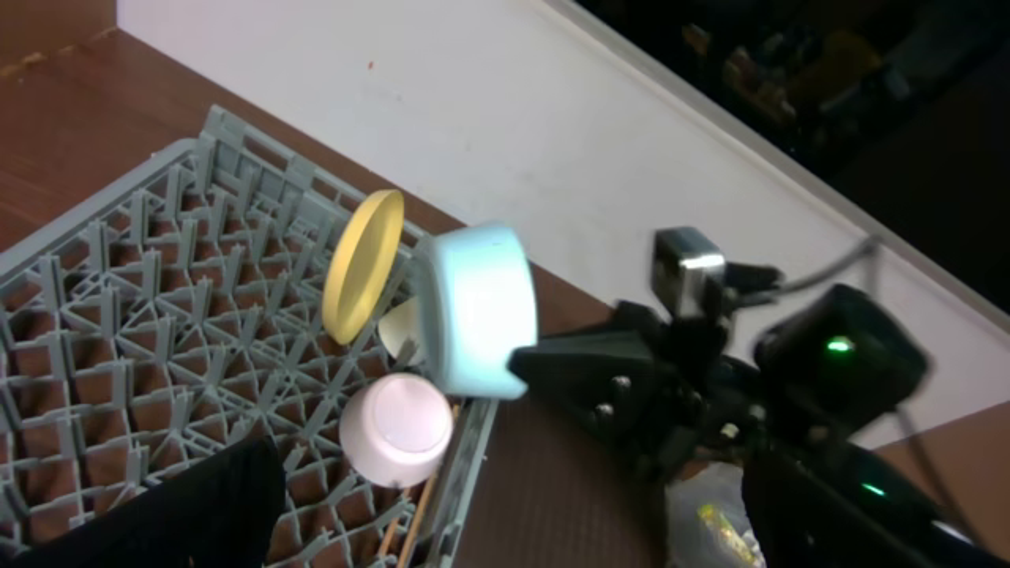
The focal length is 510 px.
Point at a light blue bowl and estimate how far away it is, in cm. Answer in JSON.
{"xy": [475, 281], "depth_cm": 28.6}
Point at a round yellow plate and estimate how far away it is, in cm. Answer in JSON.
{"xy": [370, 239], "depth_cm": 55.7}
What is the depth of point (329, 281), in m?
0.503
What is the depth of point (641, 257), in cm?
87.0
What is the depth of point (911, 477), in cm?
100.5
